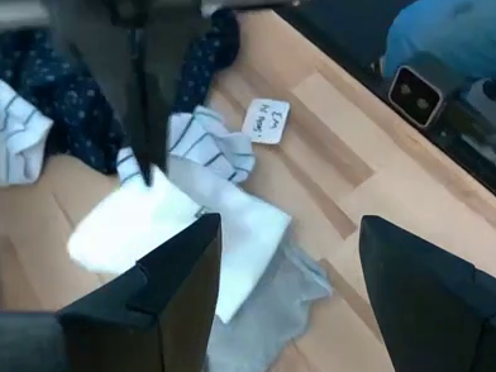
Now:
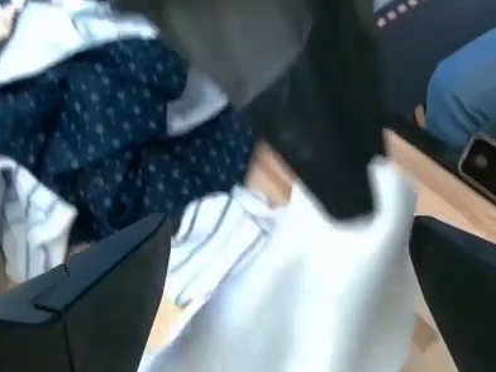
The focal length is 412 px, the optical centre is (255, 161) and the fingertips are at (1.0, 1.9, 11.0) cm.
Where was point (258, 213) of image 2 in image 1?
[218, 134]
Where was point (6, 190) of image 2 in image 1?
out of view
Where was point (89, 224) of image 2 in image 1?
[63, 135]
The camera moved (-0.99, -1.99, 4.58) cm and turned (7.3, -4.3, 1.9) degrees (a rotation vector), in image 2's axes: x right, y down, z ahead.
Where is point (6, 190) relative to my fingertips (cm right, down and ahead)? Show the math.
Match in image 1: out of view, so can't triangulate
Estimated depth ~ 29.6 cm
Right of the camera ~ -18.1 cm
Down from the camera ~ 2.1 cm
Offset = (right, down, depth) - fingertips = (-18.1, 2.1, 29.6) - (1.0, 1.9, 11.0) = (-19.1, 0.2, 18.6) cm
Would closing now pinch that exact spot? no
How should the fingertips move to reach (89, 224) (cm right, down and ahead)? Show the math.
Match in image 1: (63, 135)
Lens distortion: small
With the camera's turn undone = (63, 135) rotated by (-7.3, 4.3, -1.9) degrees = (99, 193)
Parallax in y = 193 - 224 = -31 px
Pixels from centre = 193 - 161 = 32 px
Depth = (focal length * move down - pixels from centre * move ahead) / parallax = (412 * (-1.99) - 32 * 4.58) / (-31) = (-819.88 - 146.56) / (-31) = -966.44 / (-31) = 31.2 cm
Right of the camera = (x - centre x) * depth / focal length = (89 - 255) * 31.2 / 412 = -12.6 cm
Down from the camera = (y - centre y) * depth / focal length = (224 - 161) * 31.2 / 412 = 4.8 cm
Offset = (right, down, depth) - fingertips = (-12.6, 4.8, 31.2) - (1.0, 1.9, 11.0) = (-13.6, 2.9, 20.2) cm
Would closing now pinch that exact spot? no
